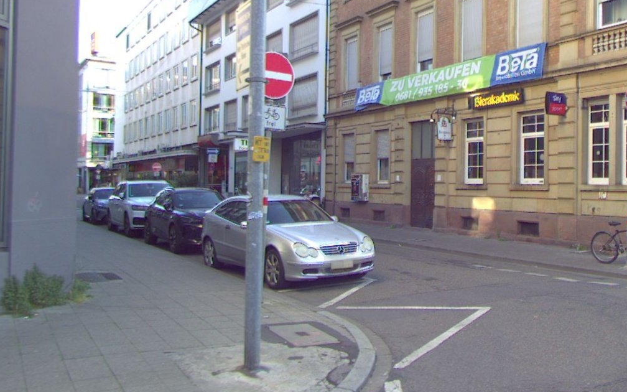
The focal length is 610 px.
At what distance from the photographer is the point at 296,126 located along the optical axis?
2958cm

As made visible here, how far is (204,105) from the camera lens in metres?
43.0

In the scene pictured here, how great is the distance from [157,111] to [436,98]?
38454 millimetres

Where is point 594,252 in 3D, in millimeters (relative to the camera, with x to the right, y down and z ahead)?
(6029, 1165, 12640)

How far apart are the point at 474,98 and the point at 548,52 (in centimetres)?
292

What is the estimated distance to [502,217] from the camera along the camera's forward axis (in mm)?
17356

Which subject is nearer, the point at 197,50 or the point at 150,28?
the point at 197,50

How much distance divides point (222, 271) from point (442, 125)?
1110 centimetres

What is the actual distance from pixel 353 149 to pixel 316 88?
4322 millimetres

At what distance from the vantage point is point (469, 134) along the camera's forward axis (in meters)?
19.1

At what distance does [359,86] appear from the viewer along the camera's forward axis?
24.4m

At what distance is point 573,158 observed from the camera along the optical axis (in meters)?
15.2

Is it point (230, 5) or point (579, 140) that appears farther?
point (579, 140)

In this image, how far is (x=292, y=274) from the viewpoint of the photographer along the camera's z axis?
9511 millimetres

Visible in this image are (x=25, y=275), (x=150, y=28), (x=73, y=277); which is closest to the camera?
(x=25, y=275)

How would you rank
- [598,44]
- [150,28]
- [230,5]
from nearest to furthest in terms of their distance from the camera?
1. [230,5]
2. [598,44]
3. [150,28]

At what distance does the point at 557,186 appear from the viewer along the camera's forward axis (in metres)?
15.5

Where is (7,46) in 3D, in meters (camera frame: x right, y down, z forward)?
(-3.28, -1.56, 6.95)

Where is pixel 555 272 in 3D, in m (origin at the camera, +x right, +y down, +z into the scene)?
(4.37, 1.34, 10.71)

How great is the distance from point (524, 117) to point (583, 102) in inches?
203

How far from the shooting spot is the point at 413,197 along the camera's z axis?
2182 centimetres

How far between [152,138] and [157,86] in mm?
4569

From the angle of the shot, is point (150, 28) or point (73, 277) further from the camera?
point (150, 28)
